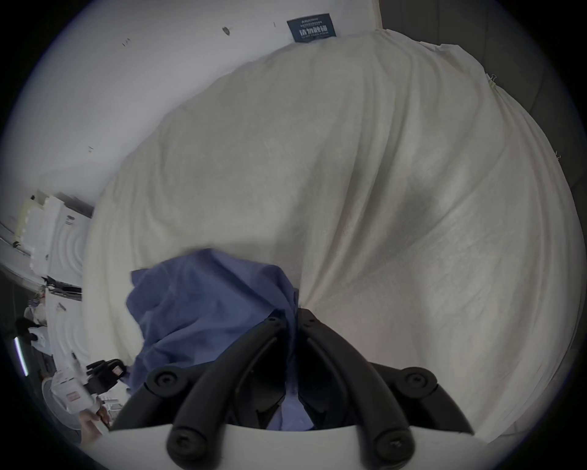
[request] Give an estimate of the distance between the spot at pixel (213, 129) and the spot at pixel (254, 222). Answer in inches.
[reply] 9.0
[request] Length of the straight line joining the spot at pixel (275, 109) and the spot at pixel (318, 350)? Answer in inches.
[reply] 11.3
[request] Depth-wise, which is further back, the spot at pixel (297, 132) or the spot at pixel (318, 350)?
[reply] spot at pixel (297, 132)
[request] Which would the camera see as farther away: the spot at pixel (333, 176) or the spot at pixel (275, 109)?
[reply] spot at pixel (275, 109)
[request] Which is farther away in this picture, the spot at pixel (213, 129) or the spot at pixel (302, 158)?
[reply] spot at pixel (213, 129)
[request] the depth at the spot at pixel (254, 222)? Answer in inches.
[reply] 6.6
